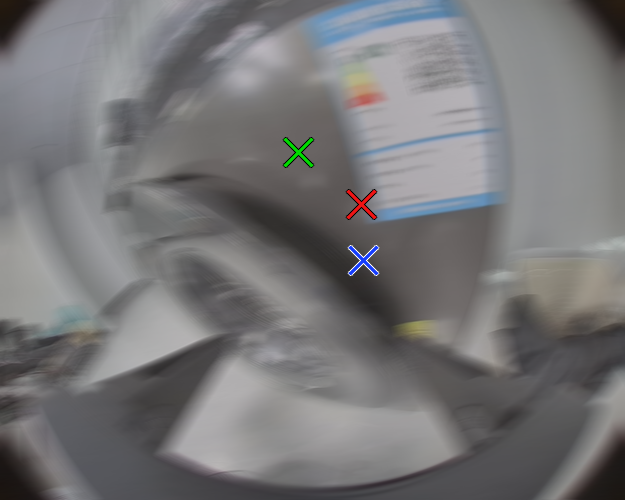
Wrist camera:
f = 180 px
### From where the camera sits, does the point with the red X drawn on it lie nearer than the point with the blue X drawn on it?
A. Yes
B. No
A. Yes

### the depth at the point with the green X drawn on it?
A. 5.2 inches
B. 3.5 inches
B. 3.5 inches

